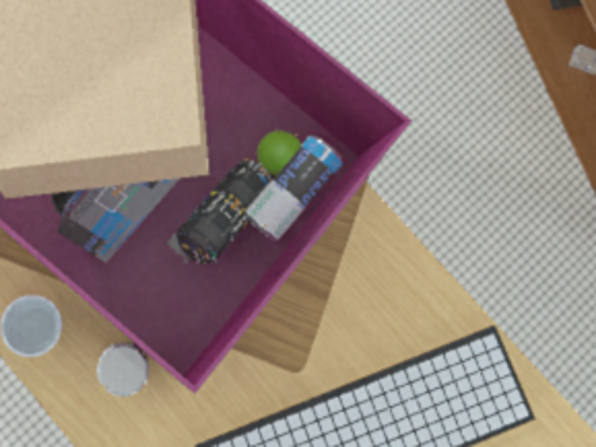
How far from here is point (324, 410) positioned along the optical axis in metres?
1.23

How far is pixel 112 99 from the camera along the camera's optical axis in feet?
3.22

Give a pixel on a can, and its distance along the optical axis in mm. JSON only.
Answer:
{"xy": [293, 188], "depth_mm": 1124}

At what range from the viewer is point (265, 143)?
4.013 ft

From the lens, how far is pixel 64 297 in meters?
1.20

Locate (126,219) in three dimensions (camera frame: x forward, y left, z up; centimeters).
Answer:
(112.1, 21.2, 0.4)

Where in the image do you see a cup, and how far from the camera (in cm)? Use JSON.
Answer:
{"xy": [31, 326], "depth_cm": 118.5}

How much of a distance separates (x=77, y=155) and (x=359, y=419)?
534 mm

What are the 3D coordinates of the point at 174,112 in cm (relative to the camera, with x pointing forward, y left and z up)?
(97.2, 13.3, 11.9)

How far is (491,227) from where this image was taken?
2.14 meters

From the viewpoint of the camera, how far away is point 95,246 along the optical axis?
1141 millimetres

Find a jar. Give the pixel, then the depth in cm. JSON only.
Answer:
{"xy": [223, 213], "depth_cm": 113.6}

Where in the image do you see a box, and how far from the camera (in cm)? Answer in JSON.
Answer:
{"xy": [95, 83], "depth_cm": 99.1}

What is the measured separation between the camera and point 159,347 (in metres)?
1.21

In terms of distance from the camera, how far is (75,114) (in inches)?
38.40
